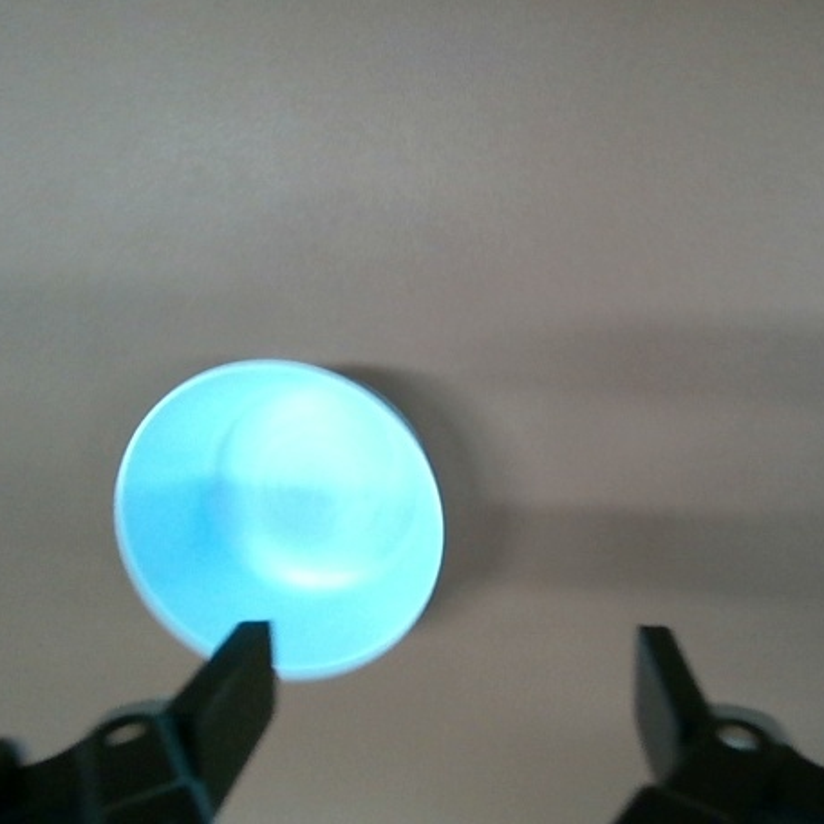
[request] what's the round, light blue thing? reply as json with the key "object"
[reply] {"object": "bowl"}
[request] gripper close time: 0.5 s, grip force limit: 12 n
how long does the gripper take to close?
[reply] the gripper takes 0.5 s to close.
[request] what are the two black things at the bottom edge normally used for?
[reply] gripping and holding objects
[request] 80 mm forward along the gripper axis — would that still leave it short of the blue bowl @ (282,519)? Yes or no?
[reply] yes
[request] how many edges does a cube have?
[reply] a cube has 12 edges.
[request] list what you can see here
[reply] a bowl, two black gripper fingers, a plain brownish-grey surface
